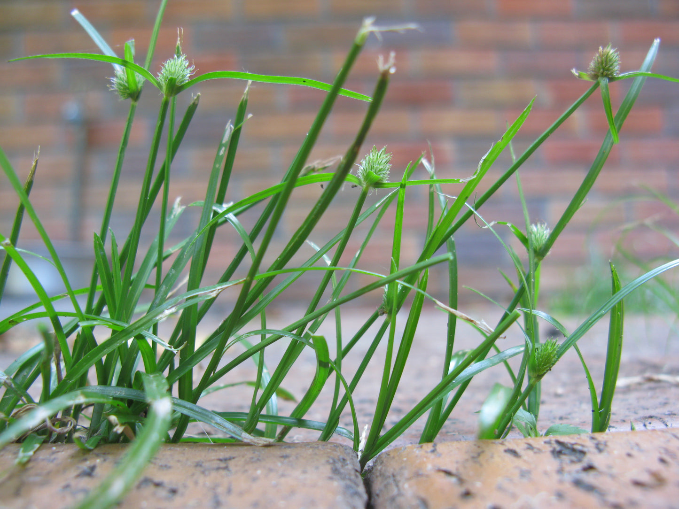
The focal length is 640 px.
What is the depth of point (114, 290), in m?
0.129
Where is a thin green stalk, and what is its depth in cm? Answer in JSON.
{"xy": [277, 216], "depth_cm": 10.1}
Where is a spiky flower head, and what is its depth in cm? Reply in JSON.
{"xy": [375, 167], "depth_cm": 11.1}
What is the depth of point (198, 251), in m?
0.132
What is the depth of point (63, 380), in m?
0.121
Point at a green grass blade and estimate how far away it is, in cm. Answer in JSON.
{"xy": [602, 151], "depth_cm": 12.0}
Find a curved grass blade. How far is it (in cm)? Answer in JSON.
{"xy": [271, 80], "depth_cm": 11.8}
